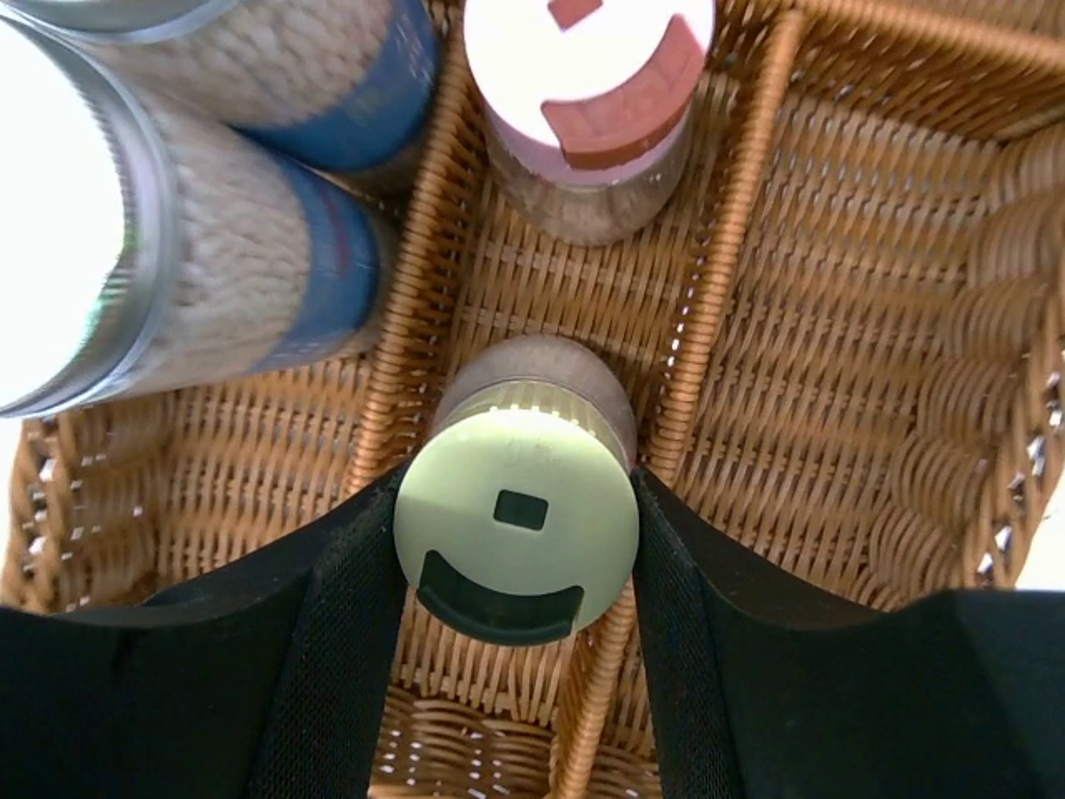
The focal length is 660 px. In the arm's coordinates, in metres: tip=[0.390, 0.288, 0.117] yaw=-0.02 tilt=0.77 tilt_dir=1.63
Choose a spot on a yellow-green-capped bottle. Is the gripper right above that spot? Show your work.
Yellow-green-capped bottle: at (515, 515)
Going straight down, the gripper lands at: (521, 478)
Gap right in the image ≈ 0.003 m
Gap up in the image ≈ 0.000 m
Image right, in the arm's axes = (cos(yaw), sin(yaw)) = (cos(-0.02), sin(-0.02)) = (1.000, -0.020)
Image up, in the arm's axes = (-sin(yaw), cos(yaw)) = (0.020, 1.000)
Move = gap right × image right + gap up × image up = 0.003 × (1.000, -0.020) + 0.000 × (0.020, 1.000) = (0.003, 0.000) m
New position = tip + move = (0.390, 0.288) + (0.003, 0.000) = (0.393, 0.288) m
Distance to move = √(0.003² + 0.000²) = 0.003 m
Lined up (within 0.02 m)? 0.003 < 0.02, so yes
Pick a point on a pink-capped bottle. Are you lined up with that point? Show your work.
Pink-capped bottle: at (588, 74)
Going straight down, the gripper lands at: (521, 478)
Gap right in the image ≈ 0.015 m
Gap up in the image ≈ 0.081 m
Image right, in the arm's axes = (cos(yaw), sin(yaw)) = (cos(-0.02), sin(-0.02)) = (1.000, -0.020)
Image up, in the arm's axes = (-sin(yaw), cos(yaw)) = (0.020, 1.000)
Move = gap right × image right + gap up × image up = 0.015 × (1.000, -0.020) + 0.081 × (0.020, 1.000) = (0.017, 0.081) m
New position = tip + move = (0.390, 0.288) + (0.017, 0.081) = (0.407, 0.369) m
Distance to move = √(0.017² + 0.081²) = 0.083 m
Lined up (within 0.02 m)? 0.083 ≥ 0.02, so no
